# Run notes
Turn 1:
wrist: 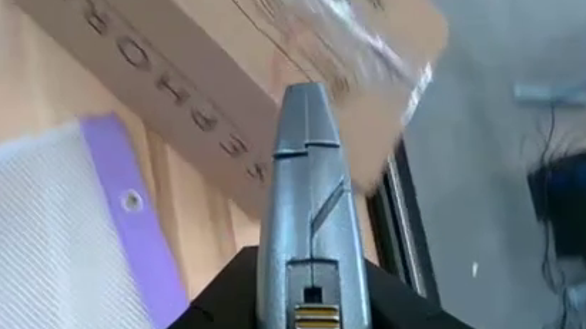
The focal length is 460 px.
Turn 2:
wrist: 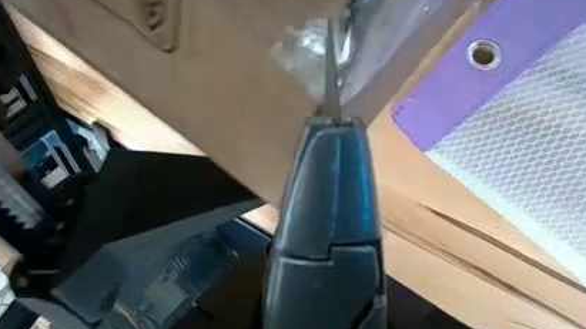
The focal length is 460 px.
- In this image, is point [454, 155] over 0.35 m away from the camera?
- no
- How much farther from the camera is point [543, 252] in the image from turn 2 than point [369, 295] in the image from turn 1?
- 0.182 m
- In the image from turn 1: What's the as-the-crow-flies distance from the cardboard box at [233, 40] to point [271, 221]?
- 0.189 m
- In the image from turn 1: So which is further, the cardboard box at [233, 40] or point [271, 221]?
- the cardboard box at [233, 40]
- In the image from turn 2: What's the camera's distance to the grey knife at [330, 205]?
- 0.066 m
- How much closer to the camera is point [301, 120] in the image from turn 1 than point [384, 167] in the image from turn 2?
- 0.200 m
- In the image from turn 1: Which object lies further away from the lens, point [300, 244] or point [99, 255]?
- point [99, 255]
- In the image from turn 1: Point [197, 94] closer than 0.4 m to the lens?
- yes
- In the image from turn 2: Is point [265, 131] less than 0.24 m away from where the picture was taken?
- yes
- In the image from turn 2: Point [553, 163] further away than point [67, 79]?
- no
